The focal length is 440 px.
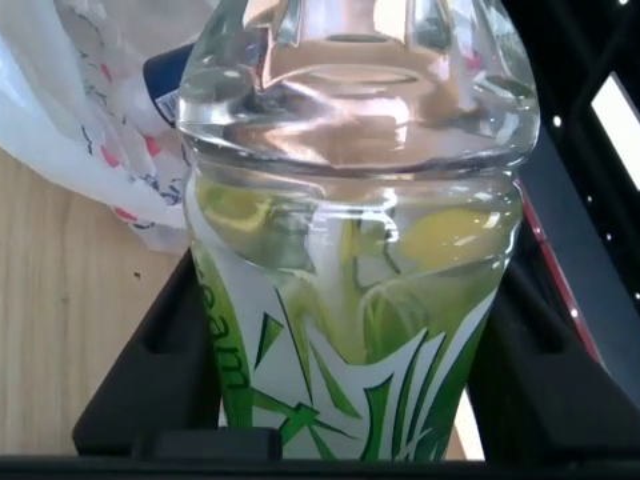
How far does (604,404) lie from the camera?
0.229 ft

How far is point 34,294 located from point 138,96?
0.588 ft

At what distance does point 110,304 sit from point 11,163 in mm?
89

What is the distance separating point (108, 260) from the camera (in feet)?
0.85

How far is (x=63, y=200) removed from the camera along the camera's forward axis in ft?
0.77

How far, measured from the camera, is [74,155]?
0.17 m

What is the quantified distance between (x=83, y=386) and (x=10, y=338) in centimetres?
4.4

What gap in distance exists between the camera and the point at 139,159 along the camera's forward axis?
32.1 centimetres

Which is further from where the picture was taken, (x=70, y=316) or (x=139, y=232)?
(x=139, y=232)

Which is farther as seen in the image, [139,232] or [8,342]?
[139,232]

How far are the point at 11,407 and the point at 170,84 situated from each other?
0.743 feet

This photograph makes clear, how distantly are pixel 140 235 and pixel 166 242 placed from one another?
0.065 ft

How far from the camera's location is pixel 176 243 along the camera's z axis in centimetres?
32.5

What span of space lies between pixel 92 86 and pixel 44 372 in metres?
0.20

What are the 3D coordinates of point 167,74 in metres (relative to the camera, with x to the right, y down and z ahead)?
(-0.108, -0.117, 0.306)

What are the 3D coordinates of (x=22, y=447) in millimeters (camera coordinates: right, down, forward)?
(-116, 81, 167)

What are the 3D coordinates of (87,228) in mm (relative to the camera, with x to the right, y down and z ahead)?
(-134, -6, 248)

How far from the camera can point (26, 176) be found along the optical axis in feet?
0.70

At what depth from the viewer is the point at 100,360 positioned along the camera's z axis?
22.4 cm

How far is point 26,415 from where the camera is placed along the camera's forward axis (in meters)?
0.17
